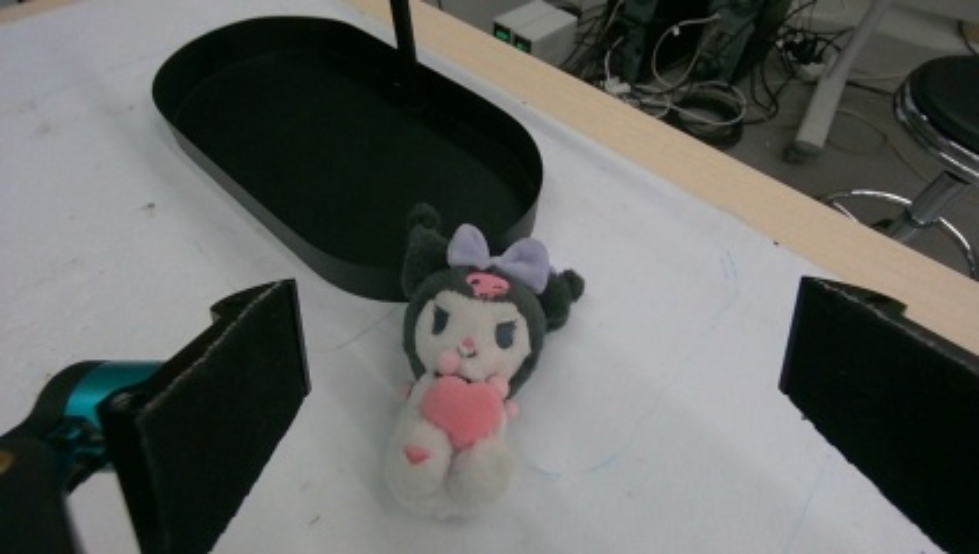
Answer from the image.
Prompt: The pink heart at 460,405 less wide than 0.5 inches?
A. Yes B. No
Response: B

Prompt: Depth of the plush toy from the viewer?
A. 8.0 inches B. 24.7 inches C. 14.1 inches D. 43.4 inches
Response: A

